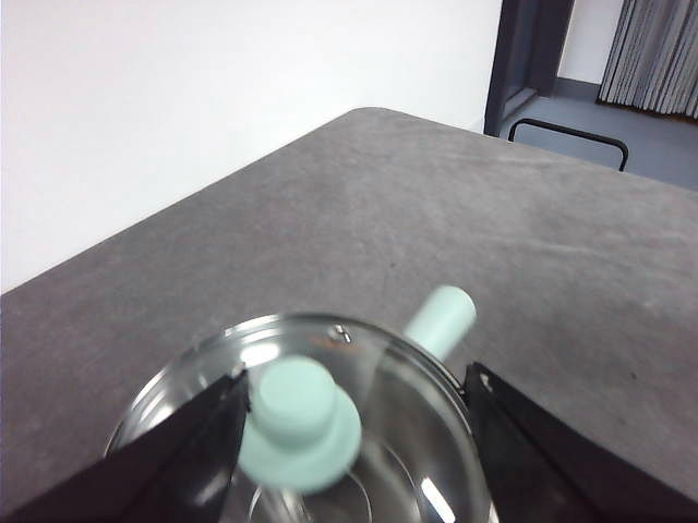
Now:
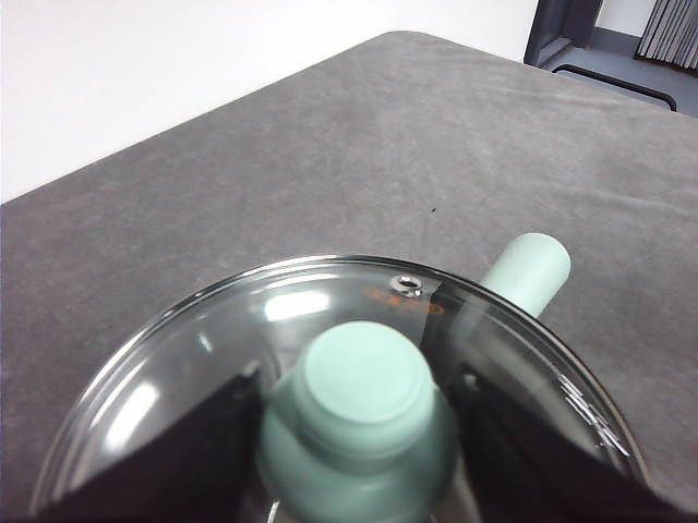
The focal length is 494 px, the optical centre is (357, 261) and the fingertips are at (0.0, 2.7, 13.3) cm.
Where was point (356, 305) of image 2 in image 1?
[309, 349]
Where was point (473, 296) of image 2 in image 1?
[387, 339]
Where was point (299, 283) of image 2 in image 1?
[269, 337]
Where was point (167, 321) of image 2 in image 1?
[178, 369]
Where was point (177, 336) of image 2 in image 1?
[183, 376]
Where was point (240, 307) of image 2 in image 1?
[226, 356]
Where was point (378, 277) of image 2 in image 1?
[325, 328]
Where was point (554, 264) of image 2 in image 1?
[461, 311]
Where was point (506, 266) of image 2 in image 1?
[424, 313]
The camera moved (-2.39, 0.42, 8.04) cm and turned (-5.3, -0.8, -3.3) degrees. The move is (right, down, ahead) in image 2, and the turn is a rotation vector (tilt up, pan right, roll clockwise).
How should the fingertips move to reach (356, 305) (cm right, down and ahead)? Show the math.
In image 1: (309, 349)
Lens distortion: small
Without the rotation = (309, 349) rotated by (5.3, 0.8, 3.3) degrees = (313, 300)
Parallax in x = 313 - 356 = -43 px
Pixels from centre = 313 - 357 = -44 px
Depth = (focal length * move right - pixels from centre * move ahead) / parallax = (494 * (-2.39) - (-44) * 8.04) / (-43) = (-1180.66 - (-353.76)) / (-43) = -826.9 / (-43) = 19.2 cm
Right of the camera = (x - centre x) * depth / focal length = (356 - 357) * 19.2 / 494 = 0.0 cm
Down from the camera = (y - centre y) * depth / focal length = (305 - 261) * 19.2 / 494 = 1.7 cm
Offset = (right, down, depth) - fingertips = (0.0, 1.7, 19.2) - (0.0, 2.7, 13.3) = (0.0, -1.0, 5.9) cm
Between the fingers? no
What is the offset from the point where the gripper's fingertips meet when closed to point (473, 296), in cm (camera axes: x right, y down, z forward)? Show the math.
In image 1: (387, 339)
Lens distortion: small
Without the rotation = (387, 339) rotated by (5.3, 0.8, 3.3) degrees = (390, 295)
Parallax in x = 390 - 473 = -83 px
Pixels from centre = 390 - 357 = 33 px
Depth = (focal length * move right - pixels from centre * move ahead) / parallax = (494 * (-2.39) - 33 * 8.04) / (-83) = (-1180.66 - 265.32) / (-83) = -1445.98 / (-83) = 17.4 cm
Right of the camera = (x - centre x) * depth / focal length = (473 - 357) * 17.4 / 494 = 4.1 cm
Down from the camera = (y - centre y) * depth / focal length = (296 - 261) * 17.4 / 494 = 1.2 cm
Offset = (right, down, depth) - fingertips = (4.1, 1.2, 17.4) - (0.0, 2.7, 13.3) = (4.1, -1.5, 4.1) cm
Between the fingers? no
